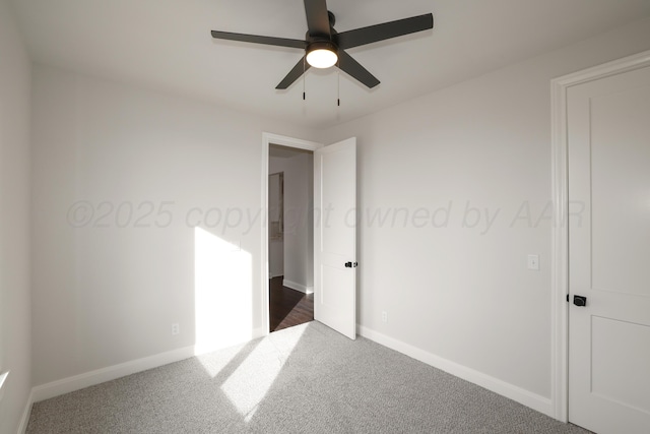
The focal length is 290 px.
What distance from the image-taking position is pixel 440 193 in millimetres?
2783

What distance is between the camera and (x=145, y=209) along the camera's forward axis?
2725mm

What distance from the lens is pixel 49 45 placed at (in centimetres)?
205

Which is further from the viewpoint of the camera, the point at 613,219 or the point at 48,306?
the point at 48,306

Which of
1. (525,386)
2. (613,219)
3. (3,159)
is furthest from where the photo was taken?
(525,386)

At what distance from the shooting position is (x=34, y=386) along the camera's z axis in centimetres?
224

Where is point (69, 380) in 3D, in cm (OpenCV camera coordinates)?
(-209, 134, 238)

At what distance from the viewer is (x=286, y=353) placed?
304cm

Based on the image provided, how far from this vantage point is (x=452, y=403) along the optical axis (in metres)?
2.25

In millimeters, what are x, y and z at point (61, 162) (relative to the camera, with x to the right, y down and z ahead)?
(-2130, -443, 2350)

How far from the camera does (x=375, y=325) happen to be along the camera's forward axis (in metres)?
3.39

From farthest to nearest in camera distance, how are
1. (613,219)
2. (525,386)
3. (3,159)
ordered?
(525,386) > (613,219) > (3,159)

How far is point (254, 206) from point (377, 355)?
2110 millimetres

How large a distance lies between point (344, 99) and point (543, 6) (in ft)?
5.61

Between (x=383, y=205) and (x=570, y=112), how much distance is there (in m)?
1.74

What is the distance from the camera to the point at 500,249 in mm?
2396

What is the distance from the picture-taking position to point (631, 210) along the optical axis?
1839 millimetres

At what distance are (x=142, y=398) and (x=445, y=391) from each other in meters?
2.43

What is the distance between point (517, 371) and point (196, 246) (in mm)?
3067

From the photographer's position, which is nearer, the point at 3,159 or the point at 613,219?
the point at 3,159

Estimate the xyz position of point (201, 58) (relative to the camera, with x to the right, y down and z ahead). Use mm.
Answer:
(-947, -1216, 2230)

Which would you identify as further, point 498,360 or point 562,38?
point 498,360

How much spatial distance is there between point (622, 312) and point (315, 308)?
3036 millimetres
